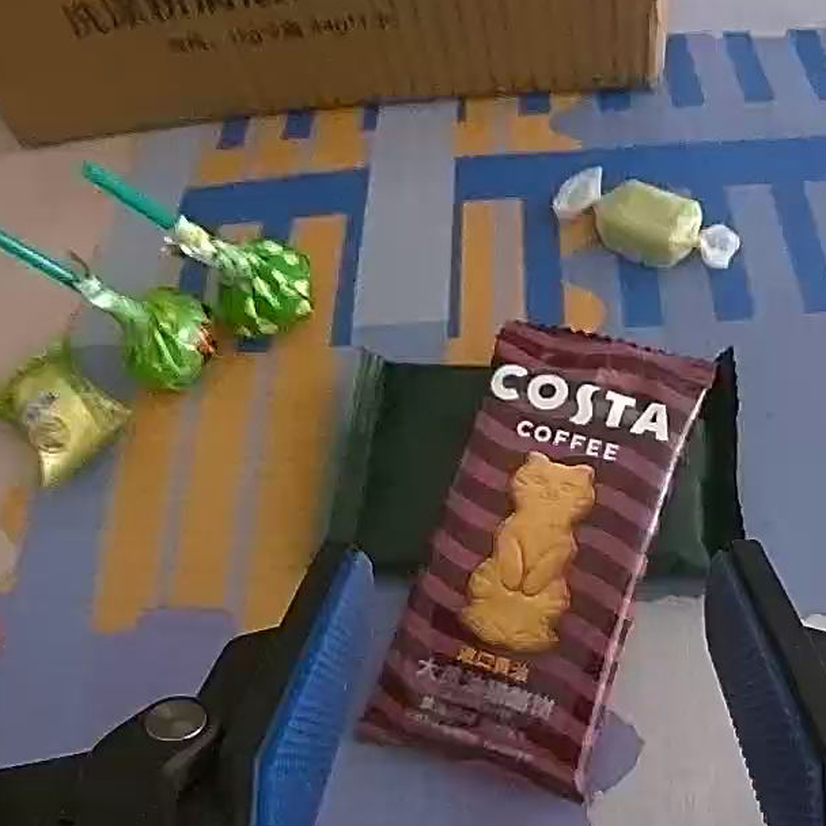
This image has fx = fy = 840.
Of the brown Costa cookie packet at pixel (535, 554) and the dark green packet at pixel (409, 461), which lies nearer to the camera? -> The brown Costa cookie packet.
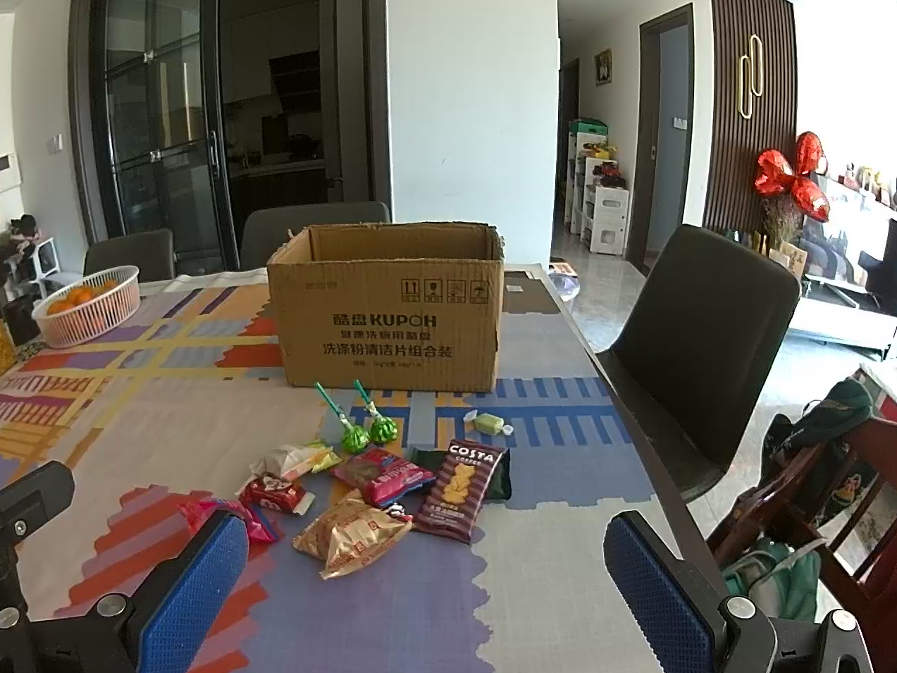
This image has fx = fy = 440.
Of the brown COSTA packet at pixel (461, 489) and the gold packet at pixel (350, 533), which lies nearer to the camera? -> The gold packet.
